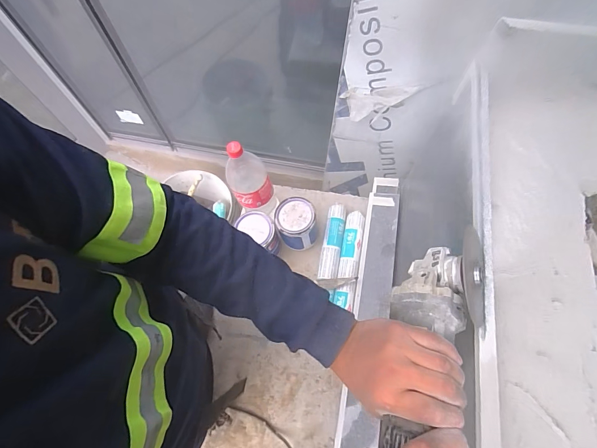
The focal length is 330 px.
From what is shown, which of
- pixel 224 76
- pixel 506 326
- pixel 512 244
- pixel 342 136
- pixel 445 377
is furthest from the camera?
pixel 224 76

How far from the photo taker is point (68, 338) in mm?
216

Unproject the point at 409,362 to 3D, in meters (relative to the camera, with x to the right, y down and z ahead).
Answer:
(0.100, 0.124, 0.296)

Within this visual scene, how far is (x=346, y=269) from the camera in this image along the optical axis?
2.660 feet

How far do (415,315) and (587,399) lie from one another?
22.6 centimetres

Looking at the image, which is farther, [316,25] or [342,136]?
[316,25]

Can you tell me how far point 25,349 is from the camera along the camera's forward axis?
0.619 feet

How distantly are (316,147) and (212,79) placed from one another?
599 millimetres

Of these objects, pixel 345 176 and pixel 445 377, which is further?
pixel 345 176

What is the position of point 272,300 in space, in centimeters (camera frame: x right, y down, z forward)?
(-2.6, 7.7, 33.4)

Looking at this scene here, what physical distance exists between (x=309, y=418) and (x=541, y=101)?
2.440ft

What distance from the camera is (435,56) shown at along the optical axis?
74.1 centimetres

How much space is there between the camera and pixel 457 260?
1.195 feet

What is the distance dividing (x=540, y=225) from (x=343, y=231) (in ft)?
1.497

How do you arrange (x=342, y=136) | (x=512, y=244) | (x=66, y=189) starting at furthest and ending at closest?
(x=342, y=136) → (x=512, y=244) → (x=66, y=189)

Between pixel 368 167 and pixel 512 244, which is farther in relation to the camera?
pixel 368 167

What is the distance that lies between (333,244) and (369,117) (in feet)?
1.197

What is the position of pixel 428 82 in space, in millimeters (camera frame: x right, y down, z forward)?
(312, -339, 792)

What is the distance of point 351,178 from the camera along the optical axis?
115.7 centimetres

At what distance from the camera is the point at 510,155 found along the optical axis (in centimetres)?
49.7

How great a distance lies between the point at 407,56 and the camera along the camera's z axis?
2.488ft

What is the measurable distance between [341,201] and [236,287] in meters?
0.638

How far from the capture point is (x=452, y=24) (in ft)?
2.204
